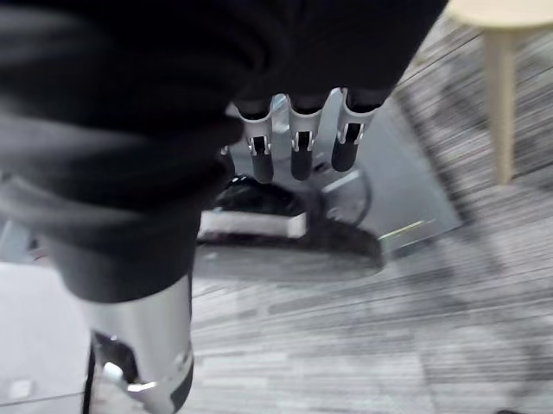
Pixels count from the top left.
The estimated depth of pixel <180, 326> from the camera is 84 mm.
The photo places pixel <226, 165> at a depth of 73 mm.
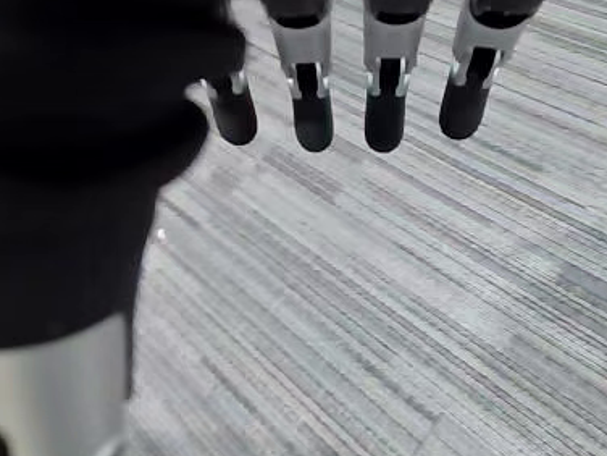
The estimated depth of pixel <397, 346> from the camera is 551 mm.
The photo places pixel <207, 193> at a depth of 775 mm.
